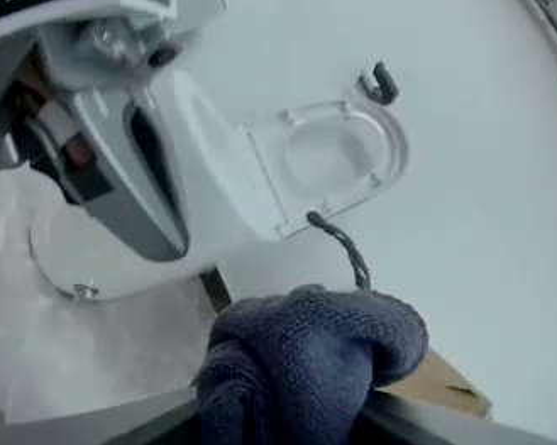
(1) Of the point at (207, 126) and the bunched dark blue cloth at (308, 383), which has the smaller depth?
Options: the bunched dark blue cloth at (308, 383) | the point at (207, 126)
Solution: the bunched dark blue cloth at (308, 383)
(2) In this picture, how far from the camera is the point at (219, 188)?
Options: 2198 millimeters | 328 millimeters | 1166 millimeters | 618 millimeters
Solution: 328 millimeters
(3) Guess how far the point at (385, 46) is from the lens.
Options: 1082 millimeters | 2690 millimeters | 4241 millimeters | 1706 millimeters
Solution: 1082 millimeters
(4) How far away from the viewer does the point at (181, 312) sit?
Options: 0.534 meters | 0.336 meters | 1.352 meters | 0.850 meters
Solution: 0.850 meters
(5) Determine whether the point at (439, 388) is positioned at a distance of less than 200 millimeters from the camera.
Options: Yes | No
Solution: No
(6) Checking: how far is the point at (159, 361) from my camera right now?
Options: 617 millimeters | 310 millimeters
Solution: 617 millimeters
